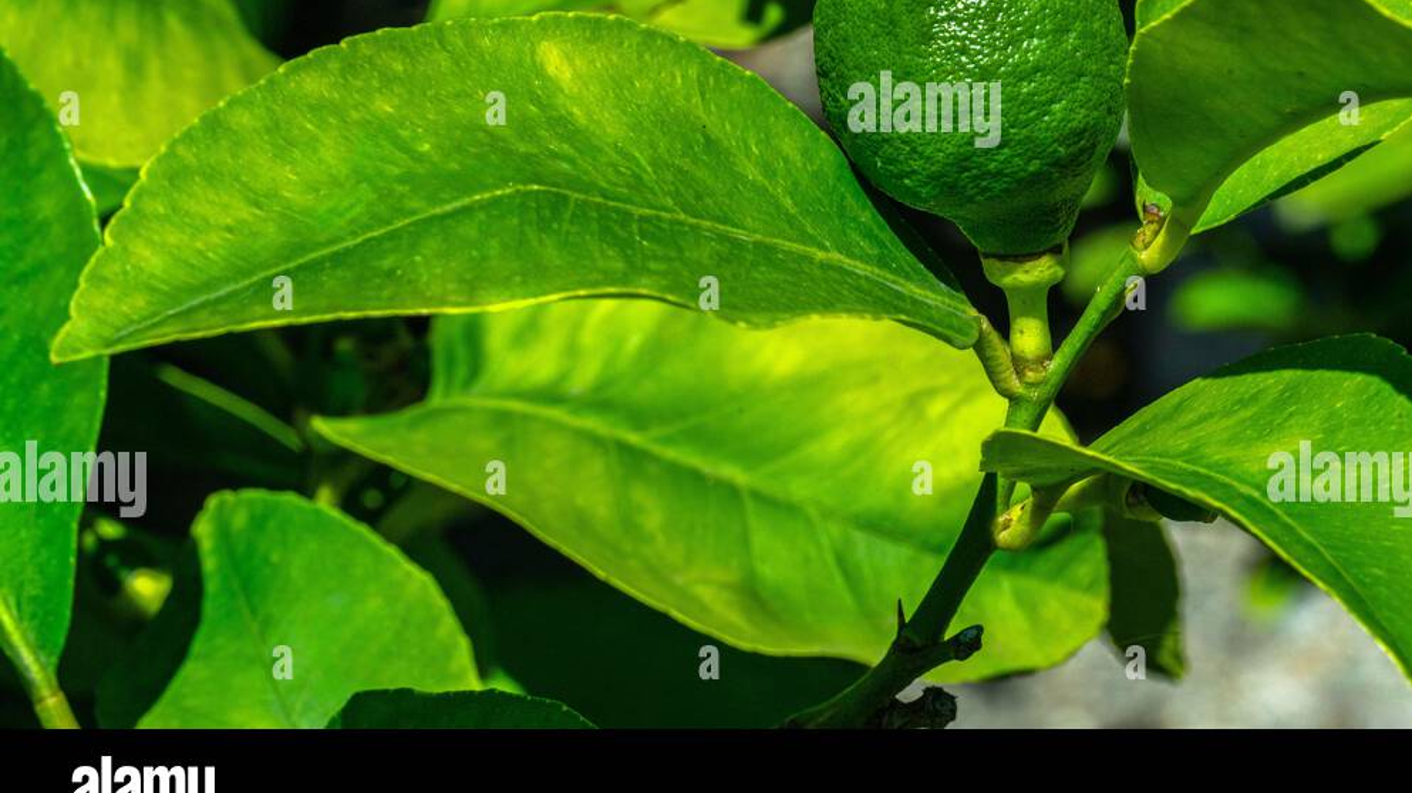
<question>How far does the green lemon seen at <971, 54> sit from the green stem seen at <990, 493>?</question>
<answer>~5.0 centimeters</answer>
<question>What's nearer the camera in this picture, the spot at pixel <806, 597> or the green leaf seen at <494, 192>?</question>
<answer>The green leaf seen at <494, 192> is the nearer one.</answer>
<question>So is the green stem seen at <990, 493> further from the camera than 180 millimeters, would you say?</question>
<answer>yes</answer>
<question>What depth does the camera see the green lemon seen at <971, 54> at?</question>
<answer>I'd estimate 30.7 centimeters.</answer>
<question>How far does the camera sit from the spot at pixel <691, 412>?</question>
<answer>Roughly 38.9 centimeters from the viewpoint.</answer>
